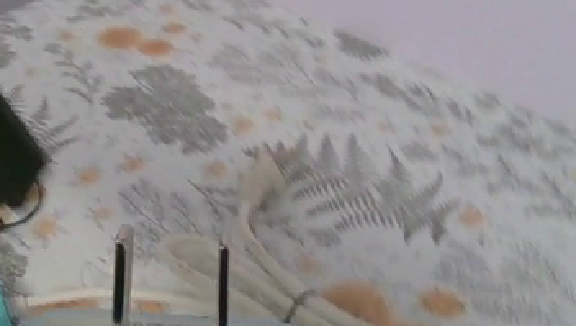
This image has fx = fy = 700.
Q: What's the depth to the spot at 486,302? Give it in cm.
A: Approximately 45.1 cm
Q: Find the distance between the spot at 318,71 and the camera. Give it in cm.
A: Approximately 63.2 cm
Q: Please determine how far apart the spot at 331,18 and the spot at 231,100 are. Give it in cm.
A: Approximately 15.4 cm
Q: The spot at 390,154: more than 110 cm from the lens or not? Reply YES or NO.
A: NO
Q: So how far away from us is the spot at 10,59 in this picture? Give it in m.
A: Approximately 0.618 m
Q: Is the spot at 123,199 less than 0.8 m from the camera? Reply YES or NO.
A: YES
